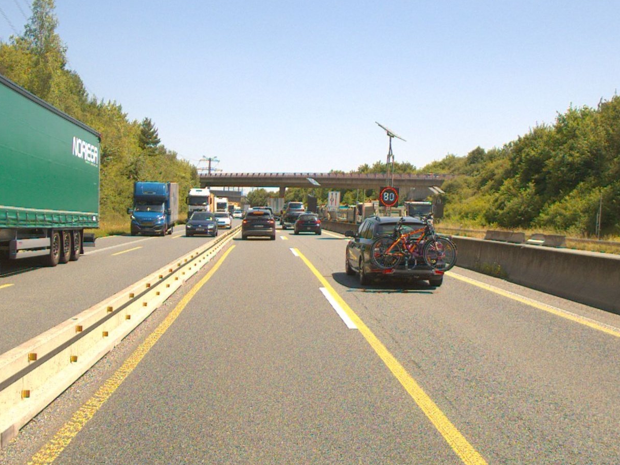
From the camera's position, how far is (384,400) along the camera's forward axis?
694 cm

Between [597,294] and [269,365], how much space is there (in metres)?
8.80

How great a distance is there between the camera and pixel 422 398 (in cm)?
706

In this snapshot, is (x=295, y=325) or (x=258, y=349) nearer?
(x=258, y=349)

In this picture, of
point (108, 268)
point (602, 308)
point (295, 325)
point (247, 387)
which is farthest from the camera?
point (108, 268)

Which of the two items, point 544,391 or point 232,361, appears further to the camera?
point 232,361

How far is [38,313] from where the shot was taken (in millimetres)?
11946

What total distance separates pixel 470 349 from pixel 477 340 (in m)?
0.70

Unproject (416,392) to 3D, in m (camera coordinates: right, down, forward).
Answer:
(0.91, 1.31, 7.26)

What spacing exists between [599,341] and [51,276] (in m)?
12.6

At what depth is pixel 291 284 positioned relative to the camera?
17774 millimetres

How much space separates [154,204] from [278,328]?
41.7 meters

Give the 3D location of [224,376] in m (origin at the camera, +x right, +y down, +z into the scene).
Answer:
(-0.80, 1.29, 7.78)

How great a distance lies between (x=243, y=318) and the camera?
470 inches

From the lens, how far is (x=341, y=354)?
9146 millimetres

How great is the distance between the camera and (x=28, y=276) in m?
18.8

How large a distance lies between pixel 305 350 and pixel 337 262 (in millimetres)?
16172

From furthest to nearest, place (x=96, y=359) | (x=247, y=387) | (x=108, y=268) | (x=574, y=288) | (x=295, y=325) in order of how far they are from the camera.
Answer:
(x=108, y=268) → (x=574, y=288) → (x=295, y=325) → (x=96, y=359) → (x=247, y=387)

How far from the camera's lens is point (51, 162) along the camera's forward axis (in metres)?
20.8

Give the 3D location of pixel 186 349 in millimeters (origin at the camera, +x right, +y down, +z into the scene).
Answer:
(-1374, 1235, 9219)

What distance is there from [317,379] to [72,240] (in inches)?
689

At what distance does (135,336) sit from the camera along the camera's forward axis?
33.0 feet

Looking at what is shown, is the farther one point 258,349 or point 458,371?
point 258,349
